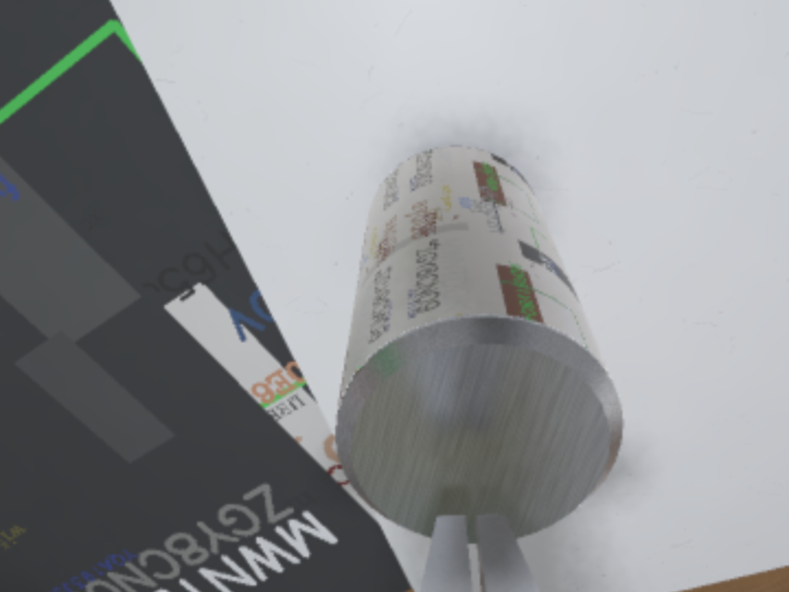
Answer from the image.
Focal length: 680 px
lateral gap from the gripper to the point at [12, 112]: left by 157 mm
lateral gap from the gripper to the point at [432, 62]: left by 5 mm
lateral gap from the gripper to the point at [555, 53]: right by 38 mm
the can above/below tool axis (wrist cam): up by 31 mm
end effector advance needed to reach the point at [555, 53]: 136 mm
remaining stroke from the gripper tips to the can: 14 mm
